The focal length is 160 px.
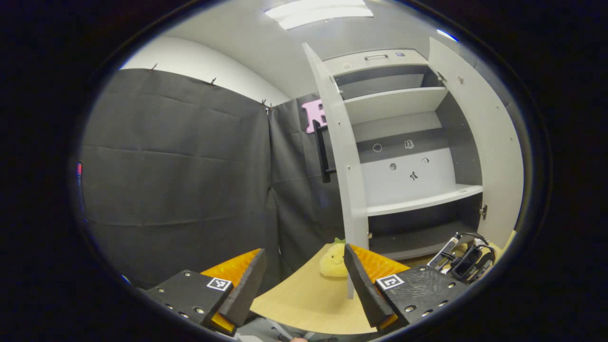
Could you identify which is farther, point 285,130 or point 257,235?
point 285,130

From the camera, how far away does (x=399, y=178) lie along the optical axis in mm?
662

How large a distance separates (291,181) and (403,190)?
2.653ft

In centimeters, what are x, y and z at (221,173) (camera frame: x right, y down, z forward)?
(-51.5, -0.3, 85.3)

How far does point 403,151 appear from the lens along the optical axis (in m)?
0.652

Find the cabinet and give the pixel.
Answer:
(413, 199)

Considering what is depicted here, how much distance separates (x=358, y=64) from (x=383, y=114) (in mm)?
318

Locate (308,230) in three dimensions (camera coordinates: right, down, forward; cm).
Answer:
(3.6, 51.0, 114.2)

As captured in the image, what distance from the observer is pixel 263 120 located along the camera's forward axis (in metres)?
1.362

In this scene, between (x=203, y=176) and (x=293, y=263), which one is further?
(x=293, y=263)

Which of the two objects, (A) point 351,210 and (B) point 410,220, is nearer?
(A) point 351,210

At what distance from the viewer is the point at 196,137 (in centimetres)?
73.9

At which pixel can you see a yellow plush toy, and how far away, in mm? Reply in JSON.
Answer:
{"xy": [335, 261], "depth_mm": 696}

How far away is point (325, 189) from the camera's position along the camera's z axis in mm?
1080

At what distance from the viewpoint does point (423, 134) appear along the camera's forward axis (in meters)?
0.592

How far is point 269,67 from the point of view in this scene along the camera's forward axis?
196.2cm

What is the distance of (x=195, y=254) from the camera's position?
0.536 metres

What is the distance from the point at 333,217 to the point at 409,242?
0.631 m

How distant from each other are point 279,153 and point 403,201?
3.291 ft
